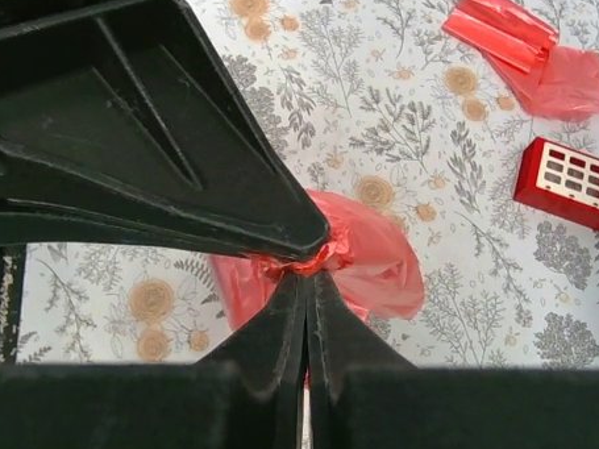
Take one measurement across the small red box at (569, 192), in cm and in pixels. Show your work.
Real size ~ 6.9 cm
Endpoints: (561, 217), (583, 153)
Size in the image = sqrt((583 - 561)**2 + (217 - 153)**2) = 68 px
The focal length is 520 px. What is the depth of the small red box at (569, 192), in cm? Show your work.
Depth = focal length * real size / size in the image = 520 * 6.9 / 68 = 52.8 cm
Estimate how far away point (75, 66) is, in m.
0.13
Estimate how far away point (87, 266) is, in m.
0.47
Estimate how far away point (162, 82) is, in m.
0.14
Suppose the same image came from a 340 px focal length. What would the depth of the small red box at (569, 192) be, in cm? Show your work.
Depth = focal length * real size / size in the image = 340 * 6.9 / 68 = 34.5 cm
